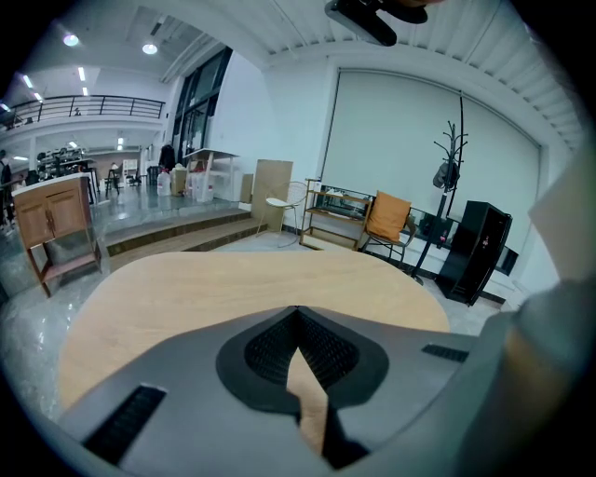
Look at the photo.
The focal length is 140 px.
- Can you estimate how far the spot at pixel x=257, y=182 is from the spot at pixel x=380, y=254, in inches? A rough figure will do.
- 81 inches
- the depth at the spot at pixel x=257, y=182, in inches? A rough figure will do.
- 82 inches
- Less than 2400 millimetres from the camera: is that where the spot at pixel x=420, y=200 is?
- Yes
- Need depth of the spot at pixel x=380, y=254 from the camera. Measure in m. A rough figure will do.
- 1.65 metres
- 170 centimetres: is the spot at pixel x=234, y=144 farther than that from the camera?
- Yes
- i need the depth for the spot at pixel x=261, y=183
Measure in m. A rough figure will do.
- 2.06 metres
